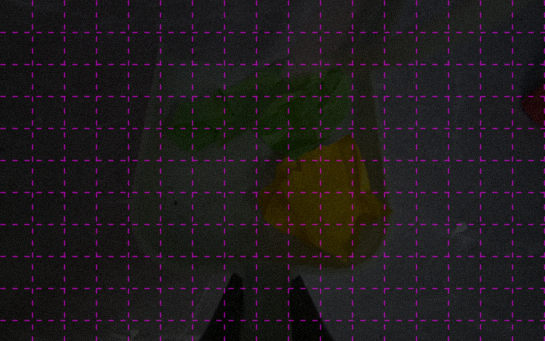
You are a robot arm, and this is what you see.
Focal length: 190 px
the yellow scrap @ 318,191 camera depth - 0.091 m
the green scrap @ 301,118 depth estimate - 0.103 m
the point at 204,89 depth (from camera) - 0.117 m
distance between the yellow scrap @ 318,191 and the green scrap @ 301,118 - 0.038 m
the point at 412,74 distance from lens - 0.130 m
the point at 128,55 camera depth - 0.126 m
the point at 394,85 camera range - 0.131 m
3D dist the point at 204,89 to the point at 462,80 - 0.175 m
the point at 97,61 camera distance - 0.126 m
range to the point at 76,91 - 0.127 m
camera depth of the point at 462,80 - 0.131 m
